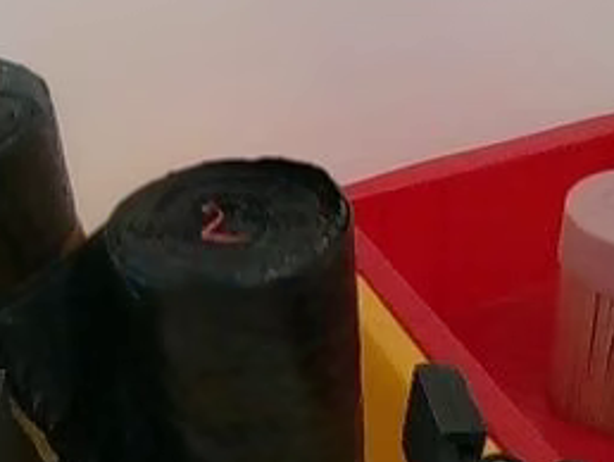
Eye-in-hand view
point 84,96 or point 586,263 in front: point 586,263
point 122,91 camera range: 0.399m
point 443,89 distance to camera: 0.455m
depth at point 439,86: 0.453m
